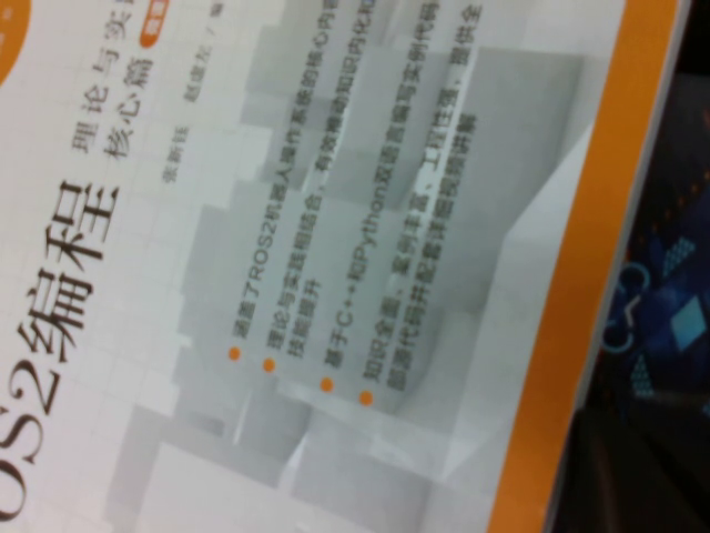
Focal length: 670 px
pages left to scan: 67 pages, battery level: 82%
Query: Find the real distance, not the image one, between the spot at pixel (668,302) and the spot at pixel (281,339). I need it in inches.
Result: 2.9 inches.
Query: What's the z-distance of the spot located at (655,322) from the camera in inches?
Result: 4.9 inches.
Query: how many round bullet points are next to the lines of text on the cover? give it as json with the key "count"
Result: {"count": 4}
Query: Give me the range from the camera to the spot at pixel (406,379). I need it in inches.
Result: 4.9 inches.
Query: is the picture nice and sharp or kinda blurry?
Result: a bit blurry
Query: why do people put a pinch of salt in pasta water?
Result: it seasons the pasta from the inside as it cooks.
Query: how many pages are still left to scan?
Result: there are 67 pages left to scan.
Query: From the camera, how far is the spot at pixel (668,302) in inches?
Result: 4.9 inches.
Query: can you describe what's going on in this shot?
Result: it's a close-up of a mostly white and grey book cover with chinese text, turned sideways so the writing runs up the picture. an orange stripe runs along its right edge. past that there's a dark surface with some blue patterns on it.
